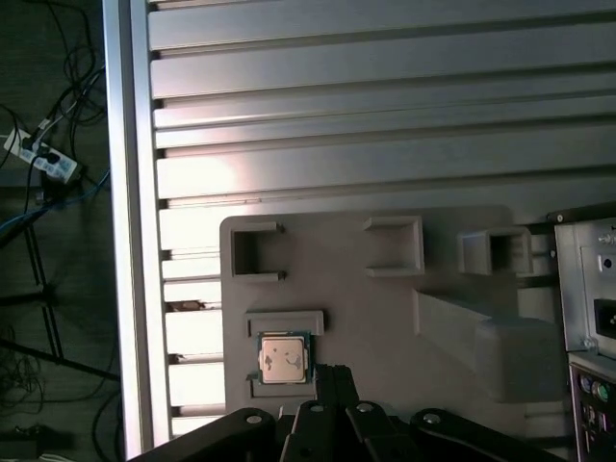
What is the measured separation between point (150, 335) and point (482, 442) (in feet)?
0.853

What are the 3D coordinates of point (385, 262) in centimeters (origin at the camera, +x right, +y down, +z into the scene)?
(5.7, 1.9, 28.1)

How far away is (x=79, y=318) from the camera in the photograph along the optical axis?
3.731 ft

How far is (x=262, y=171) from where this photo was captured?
11.54 inches

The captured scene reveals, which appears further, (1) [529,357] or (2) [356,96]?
(2) [356,96]

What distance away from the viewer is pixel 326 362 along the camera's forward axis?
0.279 metres

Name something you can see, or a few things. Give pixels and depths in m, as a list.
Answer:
- grey fixture plate (366, 308): 0.281 m
- cpu (286, 359): 0.267 m

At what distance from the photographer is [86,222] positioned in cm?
114.6

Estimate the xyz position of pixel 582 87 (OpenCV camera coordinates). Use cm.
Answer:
(21.1, -11.4, 28.8)

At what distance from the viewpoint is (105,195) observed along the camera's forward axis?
114.6cm

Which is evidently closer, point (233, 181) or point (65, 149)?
point (233, 181)

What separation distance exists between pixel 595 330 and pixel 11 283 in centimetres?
140.5

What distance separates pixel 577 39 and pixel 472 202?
0.493 ft

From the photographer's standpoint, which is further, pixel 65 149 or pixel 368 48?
pixel 65 149

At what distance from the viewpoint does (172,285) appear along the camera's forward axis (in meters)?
0.292

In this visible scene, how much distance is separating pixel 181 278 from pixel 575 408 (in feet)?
0.991

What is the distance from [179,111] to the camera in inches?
11.72

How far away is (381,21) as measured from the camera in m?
0.295
